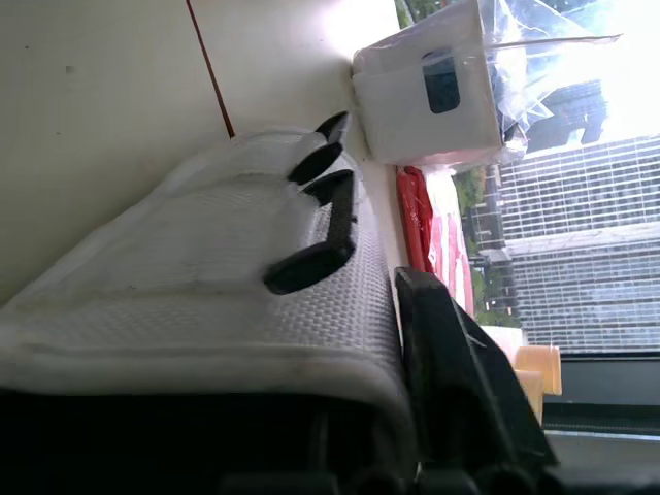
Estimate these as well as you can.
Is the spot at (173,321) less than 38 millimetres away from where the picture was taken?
no
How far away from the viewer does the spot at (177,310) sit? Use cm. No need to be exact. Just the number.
7
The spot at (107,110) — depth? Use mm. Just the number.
125
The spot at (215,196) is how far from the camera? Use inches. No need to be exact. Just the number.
4
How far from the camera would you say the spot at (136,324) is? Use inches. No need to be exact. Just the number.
3
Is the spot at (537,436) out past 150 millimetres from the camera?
no
